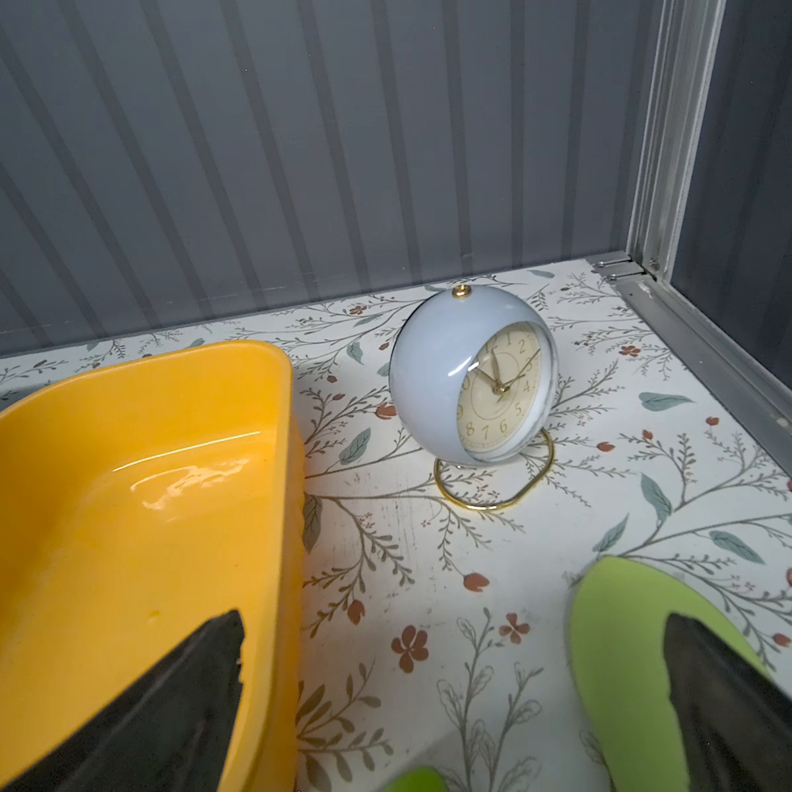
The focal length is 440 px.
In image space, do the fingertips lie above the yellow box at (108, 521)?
no

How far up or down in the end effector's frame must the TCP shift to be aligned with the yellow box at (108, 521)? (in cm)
down by 8.7 cm

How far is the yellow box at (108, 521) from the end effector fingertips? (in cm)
25.3 cm

